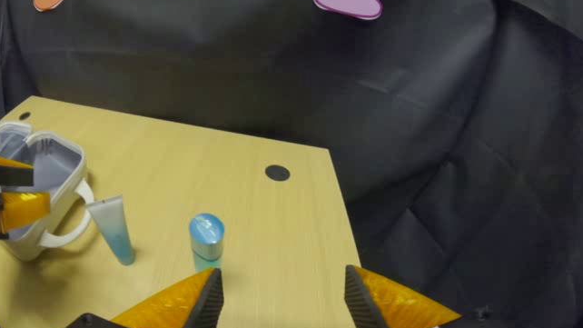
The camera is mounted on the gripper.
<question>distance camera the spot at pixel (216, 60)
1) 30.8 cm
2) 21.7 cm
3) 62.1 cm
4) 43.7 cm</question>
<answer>3</answer>
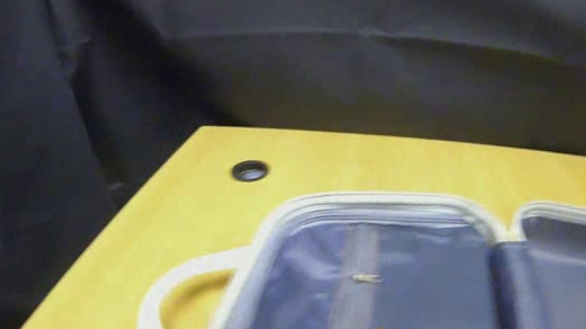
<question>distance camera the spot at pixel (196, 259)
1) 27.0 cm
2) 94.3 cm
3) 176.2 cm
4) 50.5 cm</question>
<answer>1</answer>
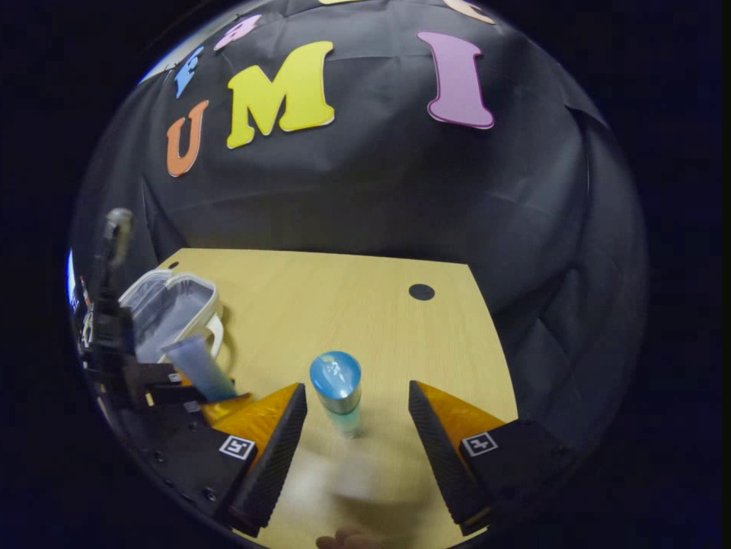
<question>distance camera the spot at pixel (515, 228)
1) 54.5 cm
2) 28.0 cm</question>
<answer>1</answer>
